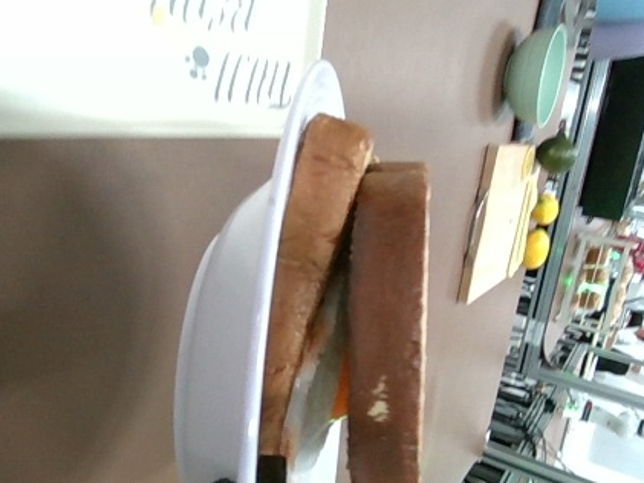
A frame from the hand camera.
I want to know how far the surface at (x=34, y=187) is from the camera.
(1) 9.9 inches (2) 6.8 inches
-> (1)
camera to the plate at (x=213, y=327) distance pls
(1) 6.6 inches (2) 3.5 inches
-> (1)
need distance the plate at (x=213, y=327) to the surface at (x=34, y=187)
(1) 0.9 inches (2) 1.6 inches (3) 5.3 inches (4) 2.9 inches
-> (3)
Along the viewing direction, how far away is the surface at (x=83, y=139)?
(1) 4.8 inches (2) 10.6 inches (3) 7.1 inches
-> (2)
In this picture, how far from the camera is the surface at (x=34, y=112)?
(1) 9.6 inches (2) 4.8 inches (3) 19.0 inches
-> (1)
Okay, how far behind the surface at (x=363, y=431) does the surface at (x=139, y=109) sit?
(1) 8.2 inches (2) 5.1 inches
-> (2)
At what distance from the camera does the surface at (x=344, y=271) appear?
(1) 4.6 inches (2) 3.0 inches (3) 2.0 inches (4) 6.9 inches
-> (4)
